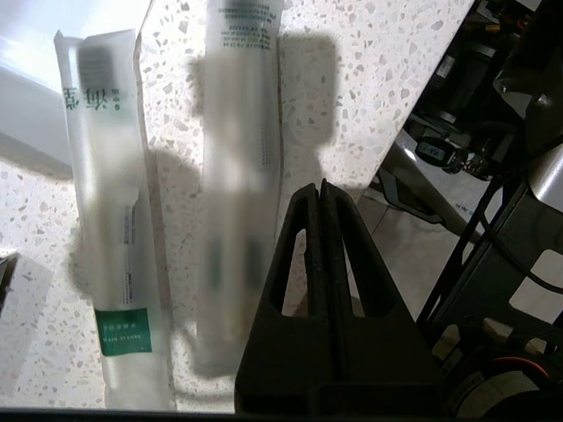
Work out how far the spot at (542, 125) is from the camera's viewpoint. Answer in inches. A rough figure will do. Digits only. 11
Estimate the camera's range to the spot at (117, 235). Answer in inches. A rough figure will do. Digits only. 8
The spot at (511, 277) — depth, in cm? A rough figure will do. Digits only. 30
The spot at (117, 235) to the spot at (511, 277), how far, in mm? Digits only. 287
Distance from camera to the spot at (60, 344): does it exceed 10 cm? Yep
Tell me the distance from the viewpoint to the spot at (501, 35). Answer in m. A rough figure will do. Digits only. 0.84
